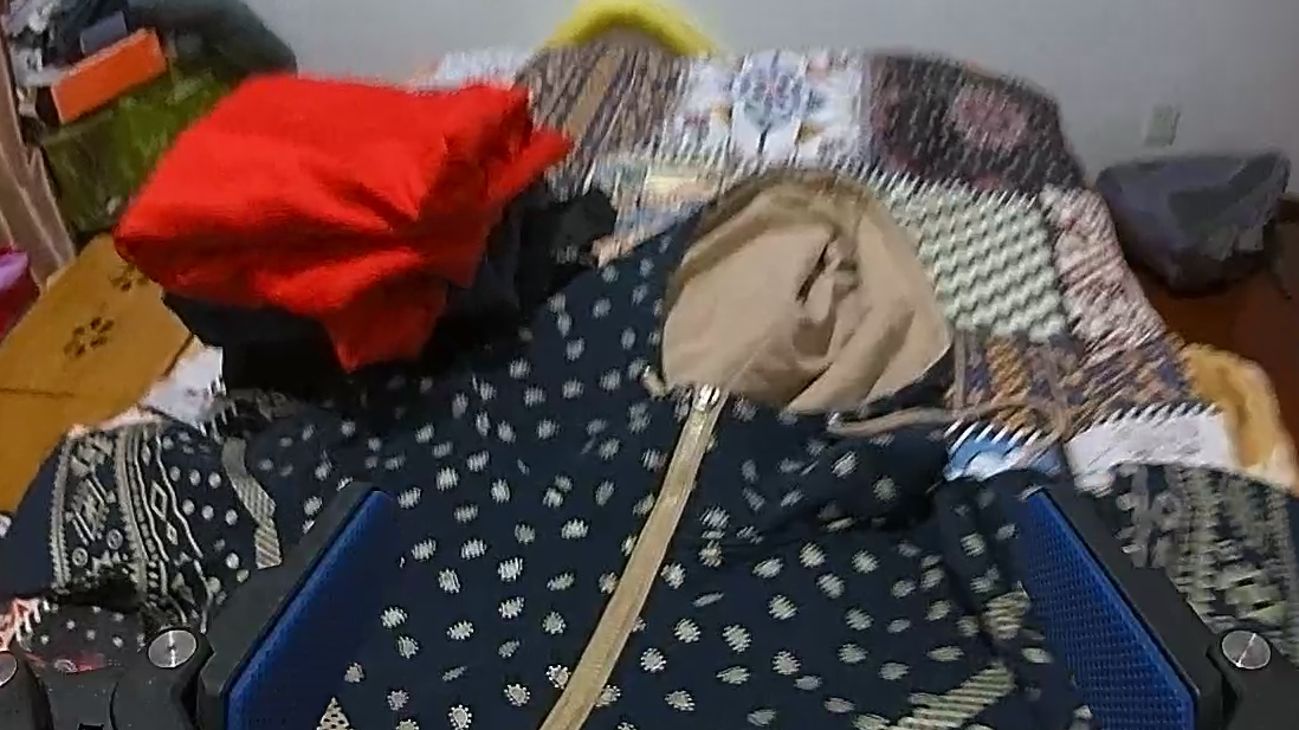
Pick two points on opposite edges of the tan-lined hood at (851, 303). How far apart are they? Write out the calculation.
Actual size ≈ 18.3 cm
Edges: (679, 264), (948, 326)
Size in the image = √((948 − 679)² + (326 − 264)²) = 276 px
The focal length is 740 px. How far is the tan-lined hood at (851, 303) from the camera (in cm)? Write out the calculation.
Depth = focal length × actual size / size in the image = 740 × 18.3 / 276 = 49.1 cm
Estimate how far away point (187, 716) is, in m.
0.05
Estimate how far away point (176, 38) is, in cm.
125.8
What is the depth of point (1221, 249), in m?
1.22
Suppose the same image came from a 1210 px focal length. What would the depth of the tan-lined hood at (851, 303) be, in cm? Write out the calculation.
Depth = focal length × actual size / size in the image = 1210 × 18.3 / 276 = 80.2 cm
